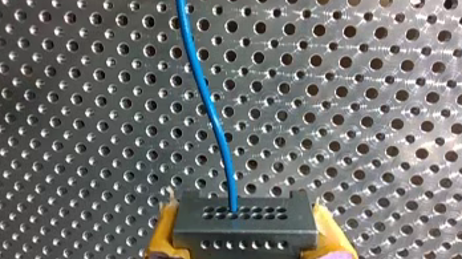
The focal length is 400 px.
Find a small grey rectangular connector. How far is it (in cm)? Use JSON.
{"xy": [266, 233], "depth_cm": 11.2}
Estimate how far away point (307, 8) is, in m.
0.268
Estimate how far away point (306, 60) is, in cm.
27.8
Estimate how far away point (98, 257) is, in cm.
35.6
